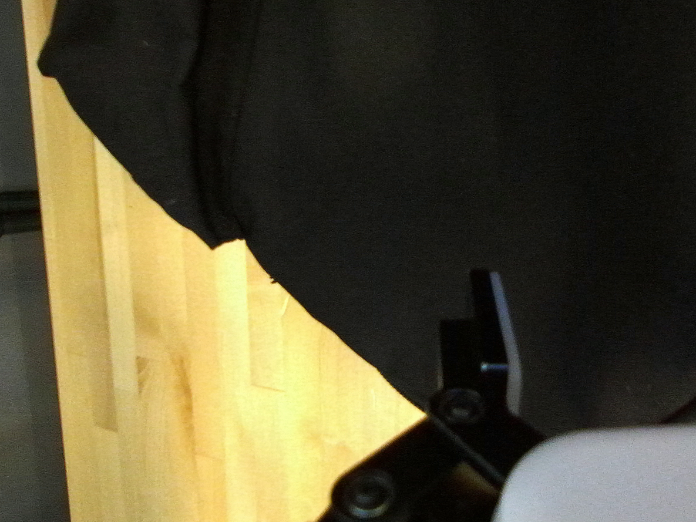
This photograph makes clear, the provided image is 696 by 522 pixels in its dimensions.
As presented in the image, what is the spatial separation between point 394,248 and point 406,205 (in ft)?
0.061

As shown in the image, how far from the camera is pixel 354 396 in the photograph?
380 millimetres

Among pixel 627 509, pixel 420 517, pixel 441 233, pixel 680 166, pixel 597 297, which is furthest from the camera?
pixel 441 233

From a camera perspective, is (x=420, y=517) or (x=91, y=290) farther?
(x=91, y=290)

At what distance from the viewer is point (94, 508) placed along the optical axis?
0.552 metres

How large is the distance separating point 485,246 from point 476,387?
12.0cm

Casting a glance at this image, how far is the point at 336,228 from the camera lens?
26.1 cm

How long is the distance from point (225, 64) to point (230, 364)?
0.744 feet

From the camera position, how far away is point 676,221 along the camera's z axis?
0.569ft

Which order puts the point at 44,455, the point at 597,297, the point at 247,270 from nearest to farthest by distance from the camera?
1. the point at 597,297
2. the point at 247,270
3. the point at 44,455

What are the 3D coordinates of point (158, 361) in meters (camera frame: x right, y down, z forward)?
(-0.139, 0.075, 0.476)

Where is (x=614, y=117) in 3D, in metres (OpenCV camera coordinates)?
(0.084, -0.045, 0.185)

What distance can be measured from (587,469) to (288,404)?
13.83 inches

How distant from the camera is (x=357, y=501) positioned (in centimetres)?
9.5

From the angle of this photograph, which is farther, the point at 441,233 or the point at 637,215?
the point at 441,233

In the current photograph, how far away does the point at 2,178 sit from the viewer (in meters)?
0.657

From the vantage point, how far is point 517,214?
21.4 centimetres

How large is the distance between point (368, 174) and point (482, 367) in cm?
14.7

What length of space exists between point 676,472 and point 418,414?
29.1cm

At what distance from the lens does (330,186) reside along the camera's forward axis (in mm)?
259

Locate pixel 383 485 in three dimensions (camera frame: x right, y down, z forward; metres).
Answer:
(0.006, 0.035, 0.097)

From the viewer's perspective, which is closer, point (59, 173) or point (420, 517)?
point (420, 517)

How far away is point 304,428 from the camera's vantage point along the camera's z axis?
1.335 feet
